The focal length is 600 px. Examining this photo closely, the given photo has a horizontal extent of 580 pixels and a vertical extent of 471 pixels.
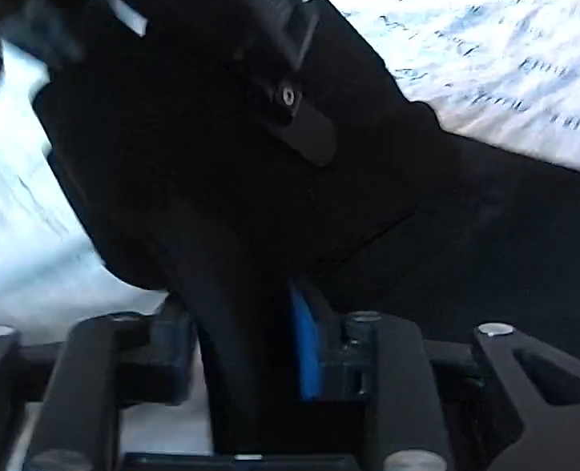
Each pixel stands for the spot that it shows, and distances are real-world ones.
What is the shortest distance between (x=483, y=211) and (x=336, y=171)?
0.06 m

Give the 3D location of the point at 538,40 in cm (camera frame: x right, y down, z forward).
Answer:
(17.3, -12.8, 37.0)

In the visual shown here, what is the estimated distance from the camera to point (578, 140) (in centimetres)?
26.8

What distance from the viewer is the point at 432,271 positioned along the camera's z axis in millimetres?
194

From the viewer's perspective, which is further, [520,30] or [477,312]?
[520,30]

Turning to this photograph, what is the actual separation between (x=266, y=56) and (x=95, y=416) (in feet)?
0.33

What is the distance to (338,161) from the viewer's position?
208 mm

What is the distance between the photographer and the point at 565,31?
0.38 meters

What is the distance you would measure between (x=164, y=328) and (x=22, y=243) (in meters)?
0.16

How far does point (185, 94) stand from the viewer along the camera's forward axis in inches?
6.54

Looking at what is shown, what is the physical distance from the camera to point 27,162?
0.29 meters

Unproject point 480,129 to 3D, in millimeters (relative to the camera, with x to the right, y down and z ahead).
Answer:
(94, -50, 281)

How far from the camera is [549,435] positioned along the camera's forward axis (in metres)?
0.06

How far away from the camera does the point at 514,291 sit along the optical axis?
0.597 feet

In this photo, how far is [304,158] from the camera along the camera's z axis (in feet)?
0.64

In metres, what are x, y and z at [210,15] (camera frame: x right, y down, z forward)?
(-0.018, -0.049, 0.126)

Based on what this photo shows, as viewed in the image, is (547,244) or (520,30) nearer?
(547,244)

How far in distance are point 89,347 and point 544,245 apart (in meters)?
0.17

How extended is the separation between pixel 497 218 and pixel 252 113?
0.10m

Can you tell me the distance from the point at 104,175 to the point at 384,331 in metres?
0.10
